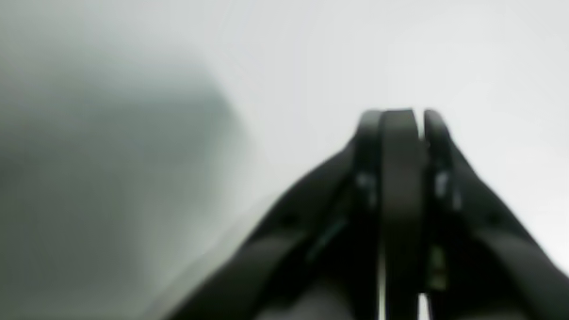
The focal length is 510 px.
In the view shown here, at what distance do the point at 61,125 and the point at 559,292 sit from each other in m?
0.171

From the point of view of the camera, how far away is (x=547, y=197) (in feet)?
0.569

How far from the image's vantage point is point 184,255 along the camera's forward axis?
184 millimetres

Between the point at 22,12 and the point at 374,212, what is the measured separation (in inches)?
6.19

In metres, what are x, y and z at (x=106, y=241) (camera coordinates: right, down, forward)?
(-0.057, 0.027, 0.187)

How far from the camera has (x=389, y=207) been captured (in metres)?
0.092

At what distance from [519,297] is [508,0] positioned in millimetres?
151

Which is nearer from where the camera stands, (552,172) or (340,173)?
(340,173)

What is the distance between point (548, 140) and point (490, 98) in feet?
0.089

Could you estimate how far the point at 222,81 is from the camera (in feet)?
0.616

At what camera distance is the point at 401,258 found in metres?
0.092

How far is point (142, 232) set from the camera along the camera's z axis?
186 mm

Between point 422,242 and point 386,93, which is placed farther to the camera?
point 386,93

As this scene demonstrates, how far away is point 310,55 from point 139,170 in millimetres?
70

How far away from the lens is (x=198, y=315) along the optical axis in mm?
70

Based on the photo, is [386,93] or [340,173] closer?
[340,173]

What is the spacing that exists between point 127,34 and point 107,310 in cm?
9.3

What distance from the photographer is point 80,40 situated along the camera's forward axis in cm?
19.3

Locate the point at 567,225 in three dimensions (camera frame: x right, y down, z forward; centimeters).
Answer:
(10.3, 2.4, 17.2)

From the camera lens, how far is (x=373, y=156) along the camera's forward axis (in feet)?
0.319

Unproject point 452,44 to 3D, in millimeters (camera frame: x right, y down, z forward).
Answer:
(62, -43, 181)
